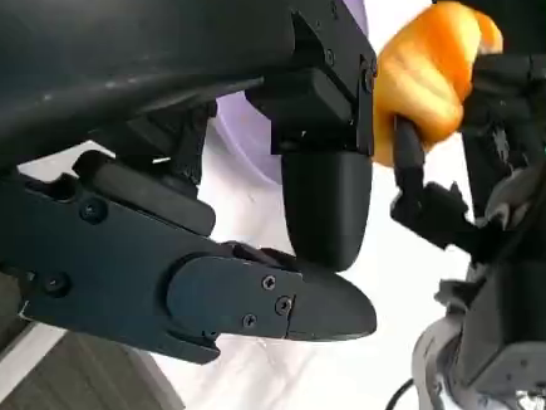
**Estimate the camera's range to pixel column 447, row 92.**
Depth: 9.5 inches.

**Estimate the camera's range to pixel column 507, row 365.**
Depth: 7.2 inches.

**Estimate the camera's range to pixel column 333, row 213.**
Depth: 5.2 inches.

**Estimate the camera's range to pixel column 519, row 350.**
Depth: 6.8 inches.

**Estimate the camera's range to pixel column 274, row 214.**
Depth: 14.1 inches.

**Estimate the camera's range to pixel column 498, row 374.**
Depth: 7.4 inches.

